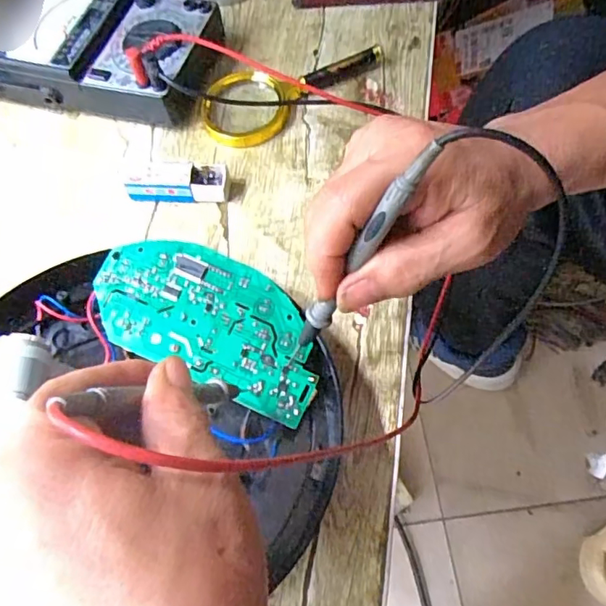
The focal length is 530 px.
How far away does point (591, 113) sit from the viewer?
0.279 m

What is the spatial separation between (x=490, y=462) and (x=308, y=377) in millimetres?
560

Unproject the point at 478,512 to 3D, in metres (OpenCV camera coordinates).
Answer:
(0.238, 0.286, 0.727)

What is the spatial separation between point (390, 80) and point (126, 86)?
0.207 meters

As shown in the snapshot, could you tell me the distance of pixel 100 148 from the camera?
0.428 metres

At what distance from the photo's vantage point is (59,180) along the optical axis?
0.420 meters

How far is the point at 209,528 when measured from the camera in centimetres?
14.4

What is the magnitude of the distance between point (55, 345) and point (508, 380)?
640 millimetres

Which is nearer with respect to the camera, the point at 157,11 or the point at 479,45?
the point at 157,11

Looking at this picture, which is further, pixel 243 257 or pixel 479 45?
pixel 479 45

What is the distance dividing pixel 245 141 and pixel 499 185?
0.229 m

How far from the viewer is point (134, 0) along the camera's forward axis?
17.16 inches

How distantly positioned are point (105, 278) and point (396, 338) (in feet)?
0.597

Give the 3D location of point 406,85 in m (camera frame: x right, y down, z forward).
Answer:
(0.084, -0.176, 0.432)

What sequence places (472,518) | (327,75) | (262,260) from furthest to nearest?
(472,518)
(327,75)
(262,260)

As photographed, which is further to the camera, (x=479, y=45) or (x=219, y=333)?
(x=479, y=45)

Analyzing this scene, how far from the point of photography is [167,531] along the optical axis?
0.137m

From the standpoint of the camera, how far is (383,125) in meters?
0.247

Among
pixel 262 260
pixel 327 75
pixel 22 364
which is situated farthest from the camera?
pixel 327 75

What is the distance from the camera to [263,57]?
1.507ft

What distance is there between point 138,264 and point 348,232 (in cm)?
14.8

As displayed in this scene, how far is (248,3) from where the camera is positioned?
0.484 meters

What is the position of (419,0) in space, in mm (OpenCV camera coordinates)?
(103, -267, 471)
